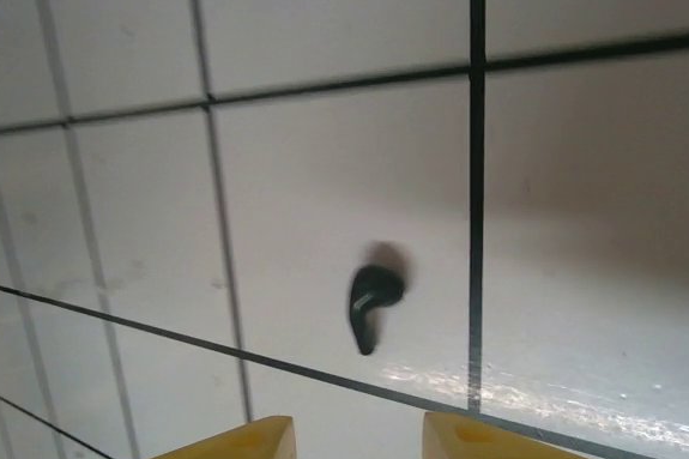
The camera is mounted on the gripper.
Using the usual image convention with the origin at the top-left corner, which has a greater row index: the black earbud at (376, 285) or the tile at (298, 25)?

the black earbud

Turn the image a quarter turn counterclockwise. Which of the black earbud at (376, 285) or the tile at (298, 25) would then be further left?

the tile

